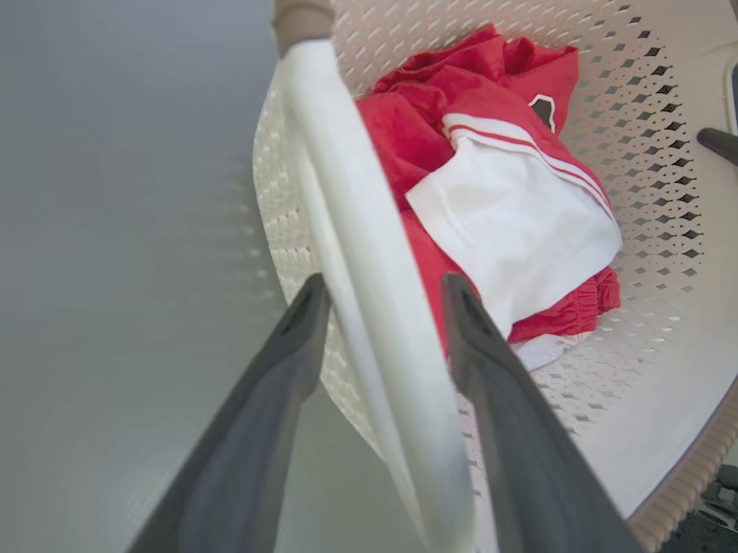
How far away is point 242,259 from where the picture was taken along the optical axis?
0.698ft

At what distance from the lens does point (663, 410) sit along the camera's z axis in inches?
6.97

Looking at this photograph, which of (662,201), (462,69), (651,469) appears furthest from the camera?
(662,201)

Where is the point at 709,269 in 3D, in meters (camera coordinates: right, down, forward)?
(0.205, -0.004, 0.217)

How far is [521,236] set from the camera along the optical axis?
0.184 meters

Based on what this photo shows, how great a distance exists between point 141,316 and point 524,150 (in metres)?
0.207

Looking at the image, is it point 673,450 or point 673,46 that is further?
point 673,46

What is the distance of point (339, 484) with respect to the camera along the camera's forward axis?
9.19 inches

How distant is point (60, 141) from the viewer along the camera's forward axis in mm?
169

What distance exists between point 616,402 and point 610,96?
185mm

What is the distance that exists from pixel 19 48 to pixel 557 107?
0.282 m

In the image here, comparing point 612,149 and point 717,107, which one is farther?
point 612,149

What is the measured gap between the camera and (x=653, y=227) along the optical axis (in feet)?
0.780

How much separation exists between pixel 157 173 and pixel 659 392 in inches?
11.05

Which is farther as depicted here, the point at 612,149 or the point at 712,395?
the point at 612,149

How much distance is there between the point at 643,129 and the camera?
225 millimetres

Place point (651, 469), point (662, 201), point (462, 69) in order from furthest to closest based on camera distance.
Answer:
1. point (662, 201)
2. point (462, 69)
3. point (651, 469)

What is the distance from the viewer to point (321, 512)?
22.9cm

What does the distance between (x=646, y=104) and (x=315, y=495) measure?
0.312m

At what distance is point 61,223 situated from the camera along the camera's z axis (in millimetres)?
171

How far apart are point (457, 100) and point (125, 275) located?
0.604 feet

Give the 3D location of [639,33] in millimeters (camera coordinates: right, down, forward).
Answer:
(153, -138, 199)

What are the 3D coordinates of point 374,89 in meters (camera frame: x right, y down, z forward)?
(0.003, -0.099, 0.194)
